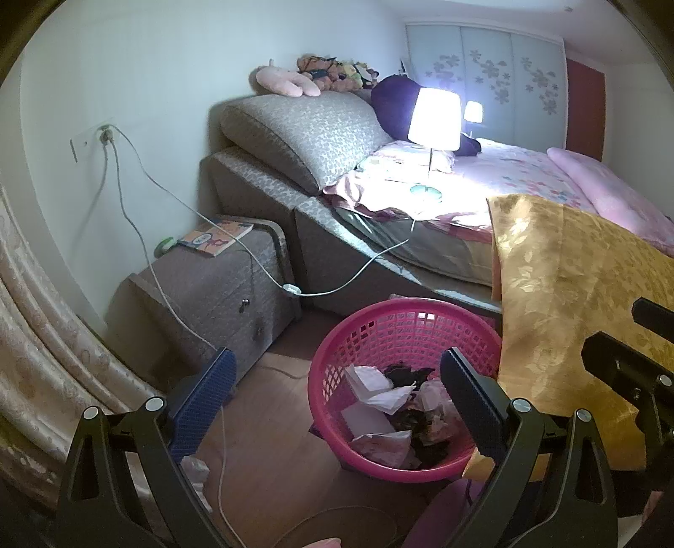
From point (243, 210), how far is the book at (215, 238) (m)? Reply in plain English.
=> The distance of point (243, 210) from the book at (215, 238) is about 0.170 m.
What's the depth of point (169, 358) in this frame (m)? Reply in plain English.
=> Along the camera's viewing axis, point (169, 358) is 0.868 m out.
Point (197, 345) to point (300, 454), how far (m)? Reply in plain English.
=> Measured point to point, point (197, 345) and point (300, 454) are 0.440 m apart.
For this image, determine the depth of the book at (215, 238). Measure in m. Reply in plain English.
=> Measured from the camera, the book at (215, 238) is 0.795 m away.
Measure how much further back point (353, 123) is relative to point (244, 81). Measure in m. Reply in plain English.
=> The distance from the camera to point (353, 123) minus the distance to point (244, 81) comes out to 0.215 m.
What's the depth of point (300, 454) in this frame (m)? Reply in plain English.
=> Seen from the camera, point (300, 454) lies at a depth of 0.651 m.
